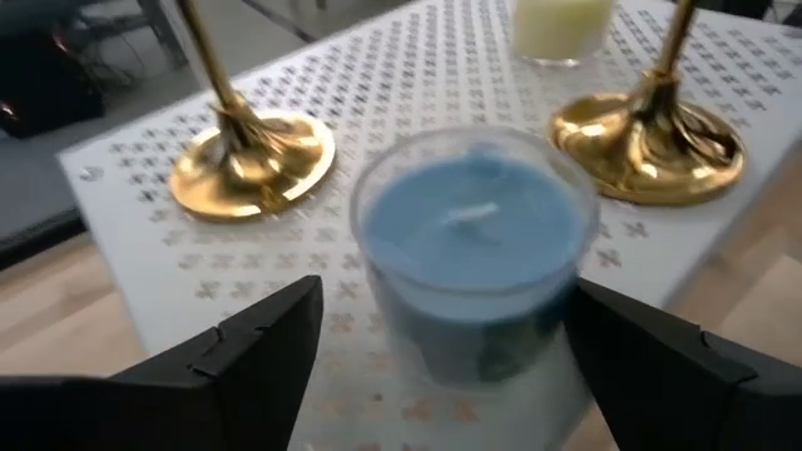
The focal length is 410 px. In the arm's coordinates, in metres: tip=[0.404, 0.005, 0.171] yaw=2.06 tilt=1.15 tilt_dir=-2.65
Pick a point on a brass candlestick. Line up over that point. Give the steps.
Brass candlestick: pixel (658, 150)
Spot straight below the gripper: (441, 299)
Error right in the image: about 0.078 m
Error up in the image: about 0.056 m
Image right, in the arm's axes = (cos(yaw), sin(yaw)) = (cos(2.06), sin(2.06)) = (-0.470, 0.883)
Image up, in the arm's axes = (-sin(yaw), cos(yaw)) = (-0.883, -0.470)
Move = error right * image right + error up * image up = 0.078 * (-0.470, 0.883) + 0.056 * (-0.883, -0.470) = (-0.086, 0.043) m
Target = tip + move = (0.404, 0.005) + (-0.086, 0.043) = (0.318, 0.048) m
Distance to move = sqrt((-0.086)^2 + 0.043^2) = 0.096 m
Lined up to begin with (within 0.02 m)? 0.096 >= 0.02, so no
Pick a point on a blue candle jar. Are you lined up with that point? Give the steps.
Blue candle jar: pixel (474, 208)
Spot straight below the gripper: (441, 299)
Error right in the image: about 0.006 m
Error up in the image: about 0.007 m
Image right, in the arm's axes = (cos(yaw), sin(yaw)) = (cos(2.06), sin(2.06)) = (-0.470, 0.883)
Image up, in the arm's axes = (-sin(yaw), cos(yaw)) = (-0.883, -0.470)
Move = error right * image right + error up * image up = 0.006 * (-0.470, 0.883) + 0.007 * (-0.883, -0.470) = (-0.009, 0.002) m
Target = tip + move = (0.404, 0.005) + (-0.009, 0.002) = (0.395, 0.007) m
Distance to move = sqrt((-0.009)^2 + 0.002^2) = 0.009 m
Lined up (within 0.02 m)? 0.009 < 0.02, so yes
